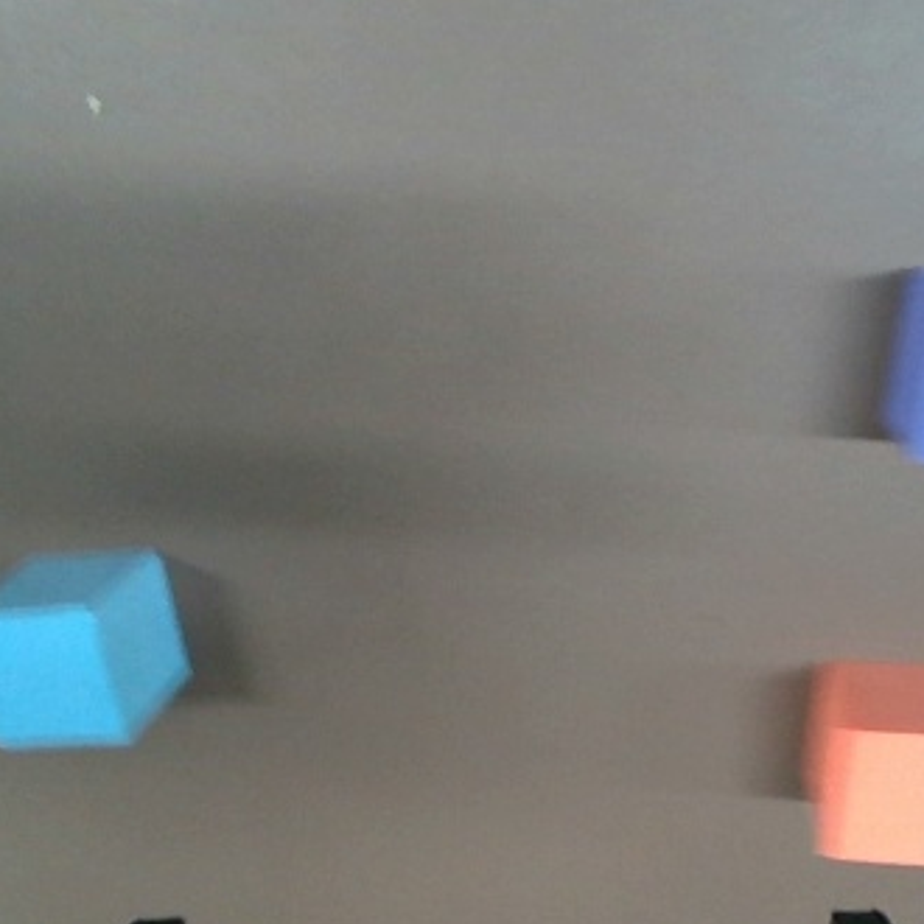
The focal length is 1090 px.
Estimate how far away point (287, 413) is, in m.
0.447
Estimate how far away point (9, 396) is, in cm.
45.3
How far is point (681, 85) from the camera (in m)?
0.389
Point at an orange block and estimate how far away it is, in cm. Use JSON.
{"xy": [908, 743], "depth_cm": 41.4}
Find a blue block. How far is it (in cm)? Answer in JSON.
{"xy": [68, 639], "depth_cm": 41.1}
